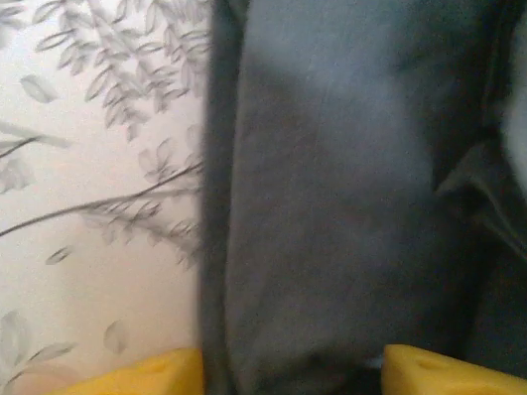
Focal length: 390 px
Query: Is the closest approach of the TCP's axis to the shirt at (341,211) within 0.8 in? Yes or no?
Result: no
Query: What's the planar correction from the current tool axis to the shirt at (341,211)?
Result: 1.2 cm right and 3.2 cm up
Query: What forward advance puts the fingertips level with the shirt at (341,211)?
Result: ~1.8 cm
